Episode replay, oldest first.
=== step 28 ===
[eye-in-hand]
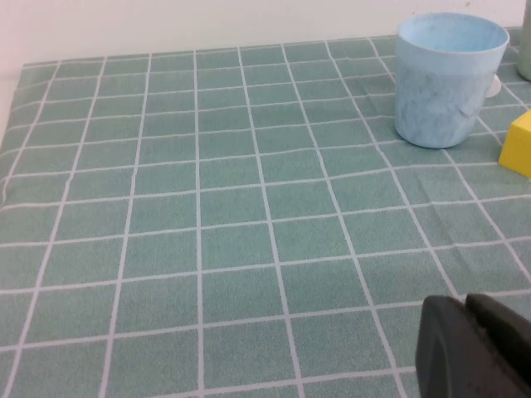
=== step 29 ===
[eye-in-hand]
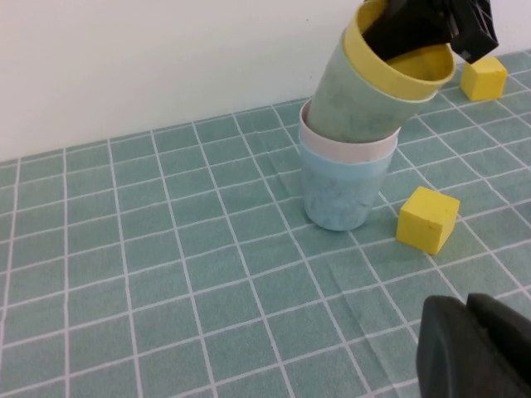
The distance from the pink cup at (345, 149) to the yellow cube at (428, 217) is 90 mm.
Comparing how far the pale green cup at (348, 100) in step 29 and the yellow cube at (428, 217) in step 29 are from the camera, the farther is the yellow cube.
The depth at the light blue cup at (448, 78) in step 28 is 355 mm.
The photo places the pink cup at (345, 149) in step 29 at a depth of 376 mm.
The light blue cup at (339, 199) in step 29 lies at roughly 415 mm from the camera.
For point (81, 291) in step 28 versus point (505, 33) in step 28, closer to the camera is point (81, 291) in step 28.
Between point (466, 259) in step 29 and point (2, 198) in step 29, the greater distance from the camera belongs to point (2, 198) in step 29.
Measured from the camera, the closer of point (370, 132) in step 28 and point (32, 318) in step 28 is point (32, 318) in step 28.
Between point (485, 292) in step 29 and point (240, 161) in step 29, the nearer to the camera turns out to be point (485, 292) in step 29.
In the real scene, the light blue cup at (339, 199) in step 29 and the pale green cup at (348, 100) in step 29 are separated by 100 mm, point to point.
